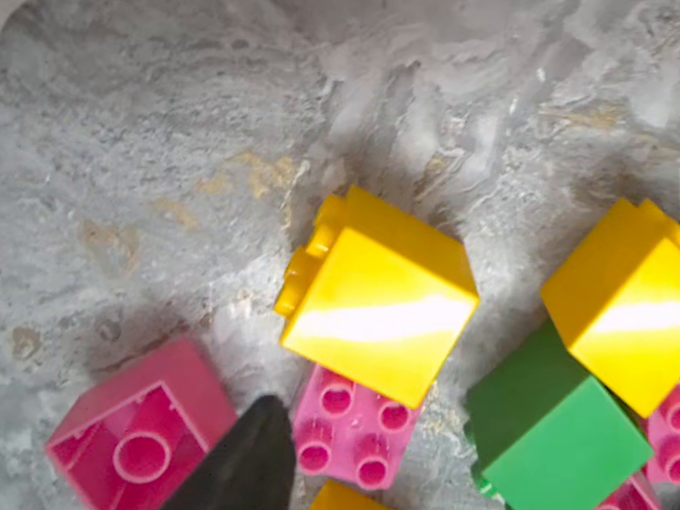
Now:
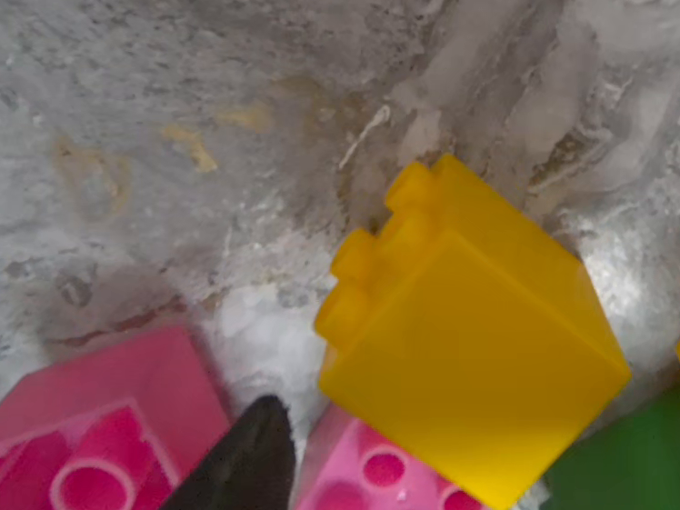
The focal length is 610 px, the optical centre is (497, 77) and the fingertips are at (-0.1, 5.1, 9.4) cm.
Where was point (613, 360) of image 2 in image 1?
[472, 296]
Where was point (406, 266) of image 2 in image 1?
[323, 257]
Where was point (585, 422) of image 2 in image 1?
[483, 354]
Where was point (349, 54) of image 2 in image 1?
[275, 131]
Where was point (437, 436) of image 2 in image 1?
[362, 364]
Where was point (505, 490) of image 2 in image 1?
[413, 388]
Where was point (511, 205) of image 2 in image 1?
[404, 212]
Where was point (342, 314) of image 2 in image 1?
[288, 297]
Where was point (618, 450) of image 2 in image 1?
[512, 374]
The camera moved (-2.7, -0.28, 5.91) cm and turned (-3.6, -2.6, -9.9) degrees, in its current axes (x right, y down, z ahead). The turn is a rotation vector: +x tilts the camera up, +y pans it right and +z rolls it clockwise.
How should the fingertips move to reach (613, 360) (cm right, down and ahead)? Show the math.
Match in image 1: (472, 296)
Lens distortion: small
With the camera's turn undone = (472, 296) rotated by (3.6, 2.6, 9.9) degrees = (467, 248)
Shift in x = 467 - 613 = -146 px
Pixels from centre = 467 - 497 = -30 px
Depth = (focal length * move right - pixels from centre * move ahead) / shift = (610 * (-2.7) - (-30) * 5.91) / (-146) = (-1647 - (-177.3)) / (-146) = -1469.7 / (-146) = 10.1 cm
Right of the camera ~ 1.9 cm
Down from the camera ~ 4.4 cm
Offset = (right, down, depth) - fingertips = (1.9, 4.4, 10.1) - (-0.1, 5.1, 9.4) = (2.0, -0.7, 0.7) cm
Between the fingers? maybe
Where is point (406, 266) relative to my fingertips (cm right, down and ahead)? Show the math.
Match in image 1: (323, 257)
Lens distortion: small
With the camera's turn undone = (323, 257) rotated by (3.6, 2.6, 9.9) degrees = (331, 185)
Shift in y = 185 - 266 = -81 px
Pixels from centre = 185 - 77 = 108 px
Depth = (focal length * move down - pixels from centre * move ahead) / shift = (610 * (-0.28) - 108 * 5.91) / (-81) = (-170.8 - 638.28) / (-81) = -809.08 / (-81) = 10.0 cm
Right of the camera ~ -1.5 cm
Down from the camera ~ 2.9 cm
Offset = (right, down, depth) - fingertips = (-1.5, 2.9, 10.0) - (-0.1, 5.1, 9.4) = (-1.4, -2.2, 0.6) cm
Between the fingers? no
